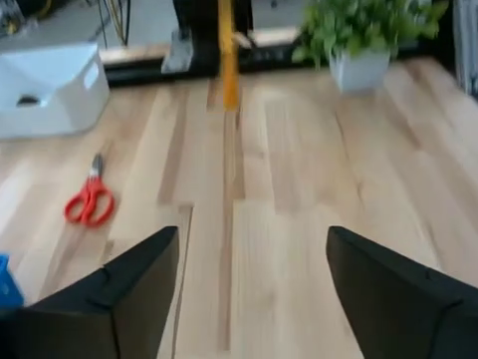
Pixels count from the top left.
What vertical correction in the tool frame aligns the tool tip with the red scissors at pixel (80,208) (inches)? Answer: 3.9 down
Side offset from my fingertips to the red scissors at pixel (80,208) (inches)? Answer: 7.0 left
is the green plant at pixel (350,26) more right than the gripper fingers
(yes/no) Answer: yes
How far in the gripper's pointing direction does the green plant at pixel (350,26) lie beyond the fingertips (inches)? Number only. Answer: 12.9
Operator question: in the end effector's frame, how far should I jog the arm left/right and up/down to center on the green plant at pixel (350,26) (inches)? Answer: 5.4 right; 3.9 up
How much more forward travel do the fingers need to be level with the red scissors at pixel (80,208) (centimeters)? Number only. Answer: 24.0
